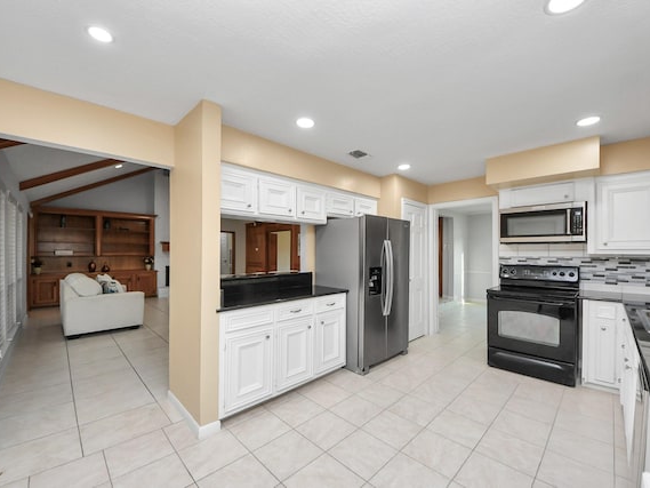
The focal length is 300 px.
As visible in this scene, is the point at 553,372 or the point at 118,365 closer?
the point at 553,372

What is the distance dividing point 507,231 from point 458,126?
5.25 feet

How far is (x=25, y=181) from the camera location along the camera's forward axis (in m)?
4.43

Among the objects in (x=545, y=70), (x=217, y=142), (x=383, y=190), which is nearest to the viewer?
(x=545, y=70)

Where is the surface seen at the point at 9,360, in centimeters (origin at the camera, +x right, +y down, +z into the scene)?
(-364, 135, 360)

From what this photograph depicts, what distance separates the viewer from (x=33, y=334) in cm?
471

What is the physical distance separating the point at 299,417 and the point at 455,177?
3.73 m

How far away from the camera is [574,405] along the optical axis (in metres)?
2.53

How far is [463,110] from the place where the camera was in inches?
92.5

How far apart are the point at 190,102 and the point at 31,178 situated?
12.4 ft

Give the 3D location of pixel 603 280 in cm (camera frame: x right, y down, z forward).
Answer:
(308, 40, 320)

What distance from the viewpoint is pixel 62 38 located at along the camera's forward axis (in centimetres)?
161

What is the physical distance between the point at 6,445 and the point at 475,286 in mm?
8130

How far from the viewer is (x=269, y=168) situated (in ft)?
9.78

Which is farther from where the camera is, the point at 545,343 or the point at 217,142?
the point at 545,343

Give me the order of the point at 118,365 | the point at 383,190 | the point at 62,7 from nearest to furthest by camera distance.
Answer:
1. the point at 62,7
2. the point at 118,365
3. the point at 383,190

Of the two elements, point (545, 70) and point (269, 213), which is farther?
point (269, 213)

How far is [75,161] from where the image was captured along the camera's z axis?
3.96 metres

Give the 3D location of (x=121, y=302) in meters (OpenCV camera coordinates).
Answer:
(-3.23, 0.93, 4.90)

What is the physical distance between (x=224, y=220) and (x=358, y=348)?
201 centimetres

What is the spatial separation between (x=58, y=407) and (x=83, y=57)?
8.96 ft

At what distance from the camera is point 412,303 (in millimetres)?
4430

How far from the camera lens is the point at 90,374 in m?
3.30
